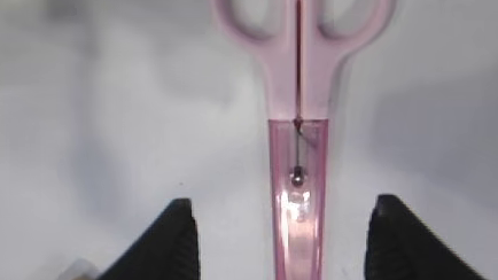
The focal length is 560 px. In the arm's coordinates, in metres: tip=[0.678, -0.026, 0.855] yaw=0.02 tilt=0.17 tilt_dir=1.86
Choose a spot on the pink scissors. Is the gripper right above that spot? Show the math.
Pink scissors: at (300, 105)
Going straight down, the gripper lands at: (283, 130)
Gap right in the picture ≈ 0.005 m
Gap up in the picture ≈ 0.008 m
Picture right, in the arm's axes = (cos(yaw), sin(yaw)) = (cos(0.02), sin(0.02)) = (1.000, 0.020)
Picture up, in the arm's axes = (-sin(yaw), cos(yaw)) = (-0.020, 1.000)
Move = gap right × picture right + gap up × picture up = 0.005 × (1.000, 0.020) + 0.008 × (-0.020, 1.000) = (0.005, 0.008) m
Target = tip + move = (0.678, -0.026) + (0.005, 0.008) = (0.683, -0.018) m
Length of the move = √(0.005² + 0.008²) = 0.009 m
Lined up (within 0.02 m)? 0.009 < 0.02, so yes
